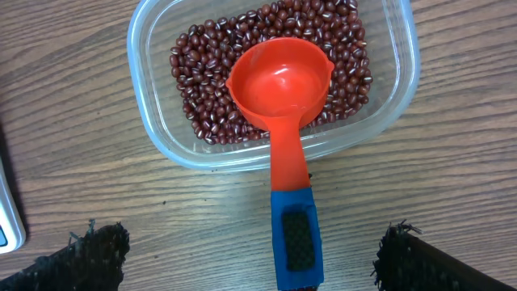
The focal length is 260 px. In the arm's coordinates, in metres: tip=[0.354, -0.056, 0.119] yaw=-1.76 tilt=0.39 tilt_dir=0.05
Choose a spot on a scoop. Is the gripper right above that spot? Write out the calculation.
Scoop: at (279, 80)
Going straight down, the gripper lands at: (264, 207)
Offset right in the picture ~ 0.006 m
Offset up in the picture ~ 0.075 m
Picture right, in the arm's axes = (cos(yaw), sin(yaw)) = (cos(-1.76), sin(-1.76)) = (-0.188, -0.982)
Picture up, in the arm's axes = (-sin(yaw), cos(yaw)) = (0.982, -0.188)
Move = offset right * picture right + offset up * picture up = 0.006 * (-0.188, -0.982) + 0.075 * (0.982, -0.188) = (0.073, -0.020) m
New position = tip + move = (0.354, -0.056) + (0.073, -0.020) = (0.427, -0.076) m
Length of the move = sqrt(0.073**2 + (-0.020)**2) = 0.076 m
Lined up (within 0.02 m)? 0.076 >= 0.02, so no
